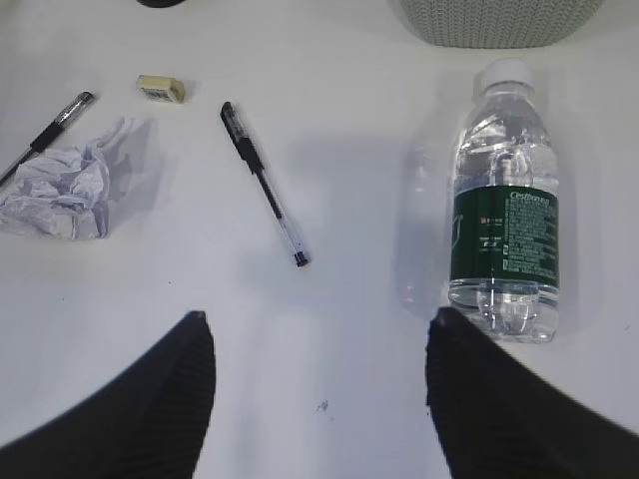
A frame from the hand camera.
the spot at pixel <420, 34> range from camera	374 millimeters
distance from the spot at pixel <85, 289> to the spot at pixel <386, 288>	236 millimeters
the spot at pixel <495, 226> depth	276 millimeters
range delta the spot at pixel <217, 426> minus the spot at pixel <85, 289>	-52 millimeters
